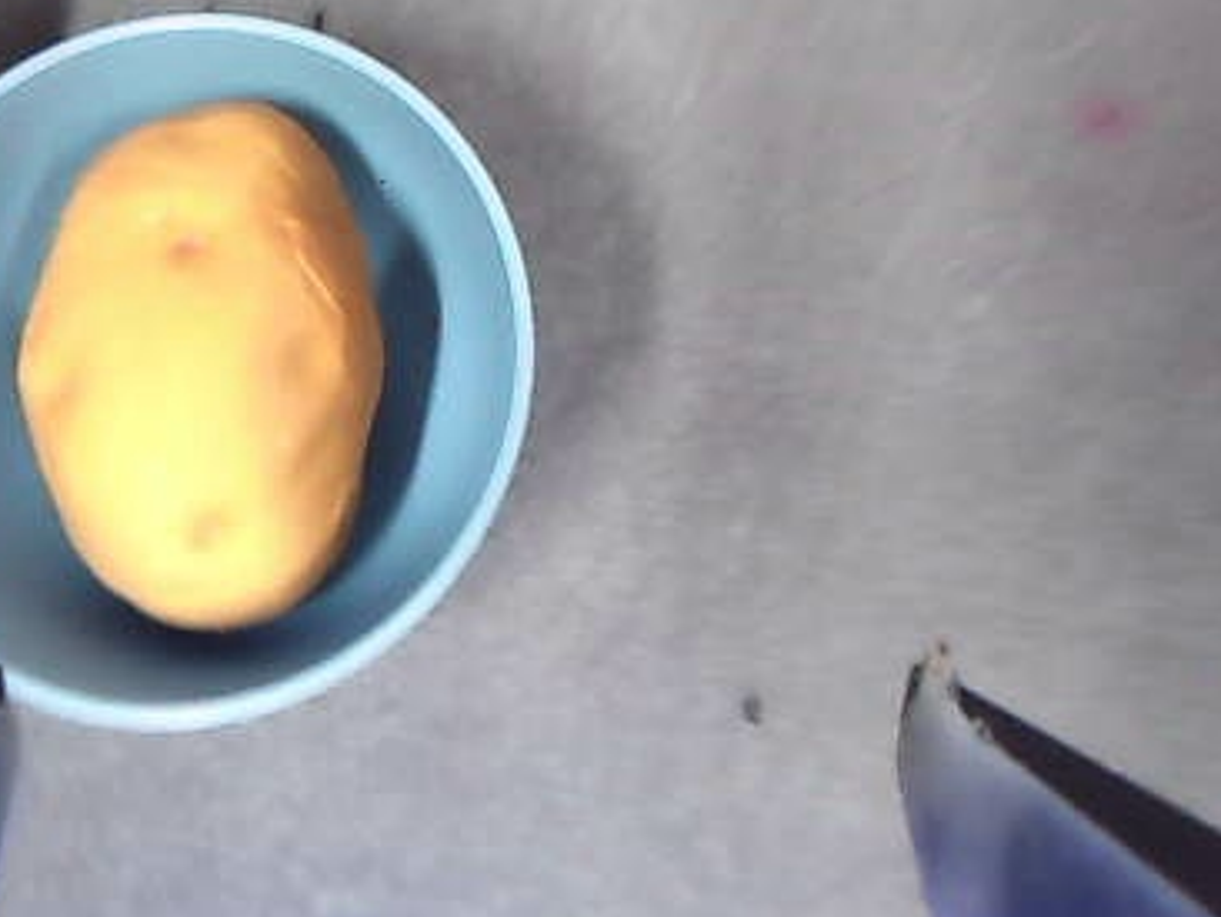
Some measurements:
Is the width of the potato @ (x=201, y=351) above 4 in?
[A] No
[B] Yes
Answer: [A] No
